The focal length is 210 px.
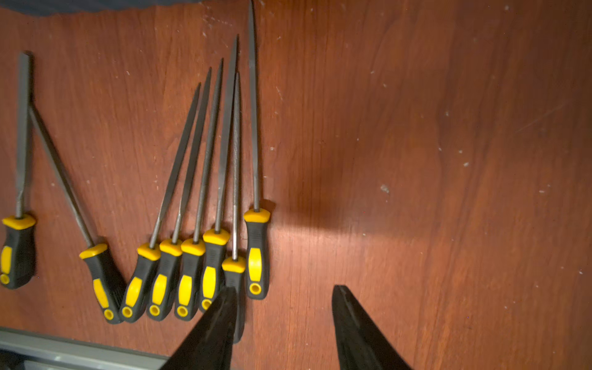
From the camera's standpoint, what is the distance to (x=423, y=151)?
0.125 m

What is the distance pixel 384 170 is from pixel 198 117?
0.123 m

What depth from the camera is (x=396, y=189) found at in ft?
0.431

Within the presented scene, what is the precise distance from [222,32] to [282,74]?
0.042m

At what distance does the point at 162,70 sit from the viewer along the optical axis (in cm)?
13.2

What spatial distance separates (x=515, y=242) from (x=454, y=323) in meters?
0.065

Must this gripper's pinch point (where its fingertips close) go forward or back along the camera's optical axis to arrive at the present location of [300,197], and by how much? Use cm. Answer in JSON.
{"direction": "forward", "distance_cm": 4.4}

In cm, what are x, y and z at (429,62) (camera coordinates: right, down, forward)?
(7.8, -6.2, 11.5)

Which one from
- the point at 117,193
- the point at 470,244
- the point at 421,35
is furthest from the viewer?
the point at 117,193

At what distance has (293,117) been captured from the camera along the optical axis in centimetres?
12.9

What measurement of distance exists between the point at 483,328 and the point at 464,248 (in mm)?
61

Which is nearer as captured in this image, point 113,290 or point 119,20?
point 119,20

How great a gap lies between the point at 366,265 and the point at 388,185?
0.181 feet

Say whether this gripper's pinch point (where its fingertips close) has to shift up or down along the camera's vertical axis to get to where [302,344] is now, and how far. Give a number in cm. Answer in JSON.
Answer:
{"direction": "down", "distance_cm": 7.0}

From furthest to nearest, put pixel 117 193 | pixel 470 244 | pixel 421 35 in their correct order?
pixel 117 193 → pixel 470 244 → pixel 421 35

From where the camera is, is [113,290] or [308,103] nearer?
[308,103]

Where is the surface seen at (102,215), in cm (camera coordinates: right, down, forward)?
(-14.5, 2.4, 16.1)

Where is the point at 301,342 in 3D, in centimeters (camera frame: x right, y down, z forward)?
(1.1, 11.9, 16.5)

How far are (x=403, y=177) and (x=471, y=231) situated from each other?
5.5 centimetres

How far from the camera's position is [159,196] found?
15.3 cm

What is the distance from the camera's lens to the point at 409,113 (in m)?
0.121

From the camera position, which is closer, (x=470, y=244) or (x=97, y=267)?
(x=470, y=244)

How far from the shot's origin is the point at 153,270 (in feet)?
0.514

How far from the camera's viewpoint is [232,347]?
75 millimetres

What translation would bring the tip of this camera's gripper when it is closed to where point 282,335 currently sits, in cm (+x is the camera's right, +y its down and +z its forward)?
(-0.5, 6.3, 7.1)

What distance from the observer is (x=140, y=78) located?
0.135 metres

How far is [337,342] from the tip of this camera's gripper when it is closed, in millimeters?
25
